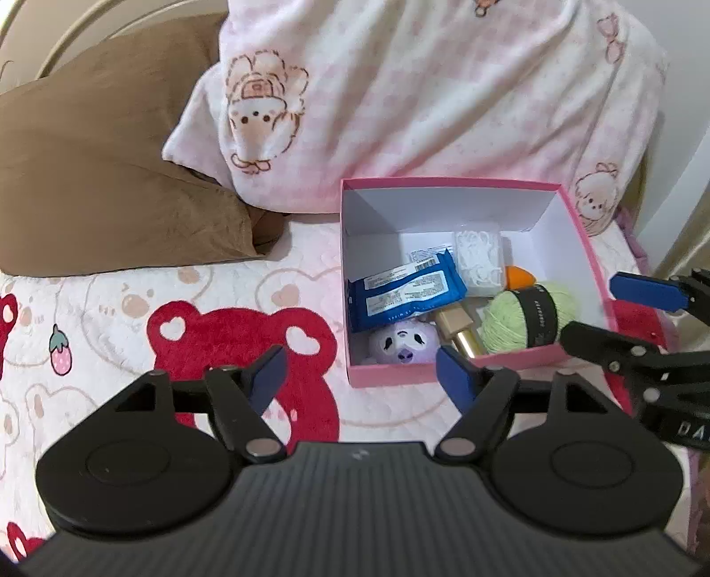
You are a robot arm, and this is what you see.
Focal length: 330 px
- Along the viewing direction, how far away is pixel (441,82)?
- Roughly 31.3 cm from the viewpoint.
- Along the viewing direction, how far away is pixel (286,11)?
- Roughly 24.3 cm from the viewpoint.
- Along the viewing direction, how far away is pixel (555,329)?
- Roughly 31.5 cm from the viewpoint.
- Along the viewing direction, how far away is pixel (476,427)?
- Roughly 6.4 cm from the viewpoint.
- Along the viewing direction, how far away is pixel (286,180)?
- Roughly 36.0 cm from the viewpoint.
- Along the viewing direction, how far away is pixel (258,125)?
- Roughly 31.7 cm from the viewpoint.
